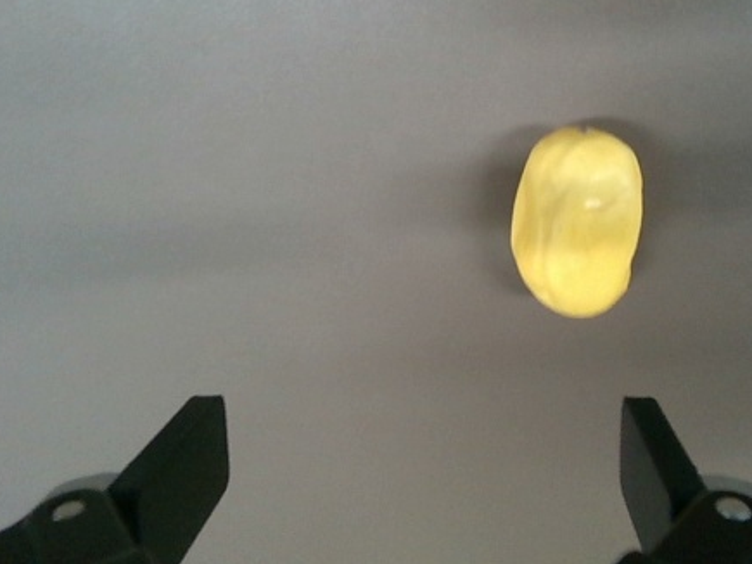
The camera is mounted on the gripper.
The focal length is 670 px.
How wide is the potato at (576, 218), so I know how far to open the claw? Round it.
6cm.
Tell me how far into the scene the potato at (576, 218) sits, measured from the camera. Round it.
29cm.
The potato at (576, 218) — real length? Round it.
9cm.
